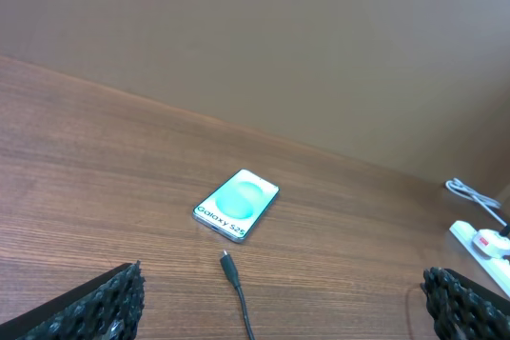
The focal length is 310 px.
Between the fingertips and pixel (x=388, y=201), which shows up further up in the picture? Pixel (x=388, y=201)
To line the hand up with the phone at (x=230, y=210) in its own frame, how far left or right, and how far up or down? Left by 7.6 cm, then down by 14.1 cm
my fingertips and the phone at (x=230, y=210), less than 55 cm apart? Yes
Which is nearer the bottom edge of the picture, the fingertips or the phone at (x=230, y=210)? The fingertips
